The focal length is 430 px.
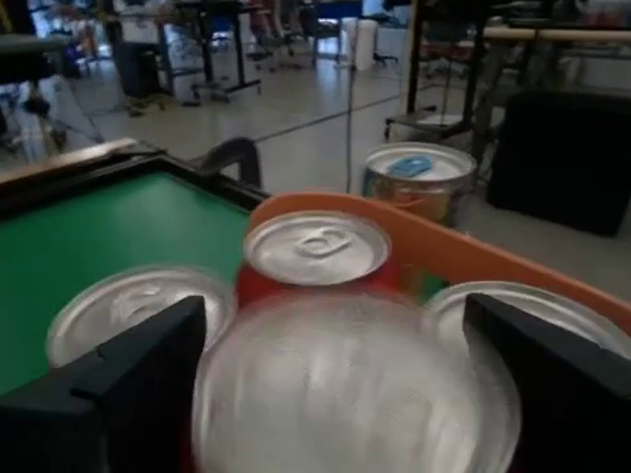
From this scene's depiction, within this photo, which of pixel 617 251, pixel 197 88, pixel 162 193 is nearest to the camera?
pixel 162 193

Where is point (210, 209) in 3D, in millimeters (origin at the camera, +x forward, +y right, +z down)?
(470, -116, -30)

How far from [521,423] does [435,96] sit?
4342 millimetres

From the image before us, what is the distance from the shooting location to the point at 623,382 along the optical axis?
6.6 cm

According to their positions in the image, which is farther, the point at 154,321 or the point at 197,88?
the point at 197,88

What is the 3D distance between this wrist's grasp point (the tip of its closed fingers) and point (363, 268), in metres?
0.045

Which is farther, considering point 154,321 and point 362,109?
point 362,109

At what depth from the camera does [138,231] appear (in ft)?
1.400

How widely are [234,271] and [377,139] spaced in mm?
3208

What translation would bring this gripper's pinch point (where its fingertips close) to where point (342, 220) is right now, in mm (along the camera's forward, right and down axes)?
(70, 8, -26)

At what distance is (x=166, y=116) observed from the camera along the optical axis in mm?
4126

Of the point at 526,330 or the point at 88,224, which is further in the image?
the point at 88,224

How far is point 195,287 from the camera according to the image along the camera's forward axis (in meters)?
0.139

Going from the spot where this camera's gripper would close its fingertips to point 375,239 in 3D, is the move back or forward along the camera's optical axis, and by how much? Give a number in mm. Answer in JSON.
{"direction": "forward", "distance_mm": 58}

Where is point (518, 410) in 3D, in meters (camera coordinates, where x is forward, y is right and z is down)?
(0.087, 0.040, 0.034)

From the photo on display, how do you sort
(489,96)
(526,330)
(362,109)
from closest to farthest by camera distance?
1. (526,330)
2. (489,96)
3. (362,109)

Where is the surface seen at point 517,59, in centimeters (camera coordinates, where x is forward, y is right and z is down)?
(264.5, 119.9, -105.5)

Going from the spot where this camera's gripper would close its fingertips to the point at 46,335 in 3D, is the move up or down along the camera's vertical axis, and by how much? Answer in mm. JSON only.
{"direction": "down", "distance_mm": 52}

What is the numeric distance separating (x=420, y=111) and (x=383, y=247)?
3.746 metres

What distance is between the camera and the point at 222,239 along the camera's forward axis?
0.416m

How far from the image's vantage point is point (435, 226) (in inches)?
7.47

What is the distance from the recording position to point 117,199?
1.616 ft

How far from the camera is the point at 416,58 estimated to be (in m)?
3.411

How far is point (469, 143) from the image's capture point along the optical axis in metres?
2.878

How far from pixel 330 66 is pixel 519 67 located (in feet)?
12.495

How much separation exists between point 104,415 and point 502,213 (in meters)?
2.500

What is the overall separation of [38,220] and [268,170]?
98.76 inches
